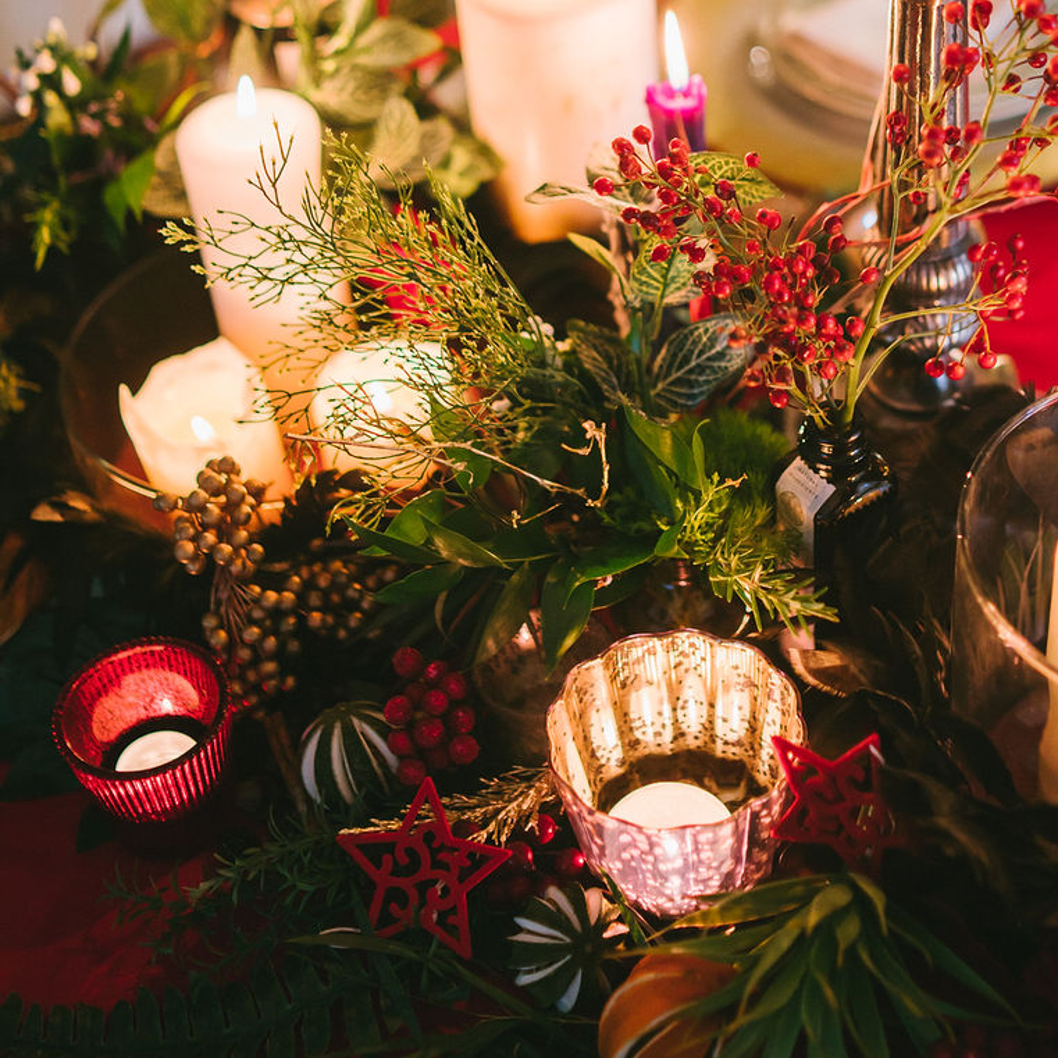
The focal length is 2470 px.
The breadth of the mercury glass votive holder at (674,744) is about 8.9 centimetres.
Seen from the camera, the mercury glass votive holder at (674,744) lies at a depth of 88.6 centimetres.
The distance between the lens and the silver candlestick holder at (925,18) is 89.7 centimetres.
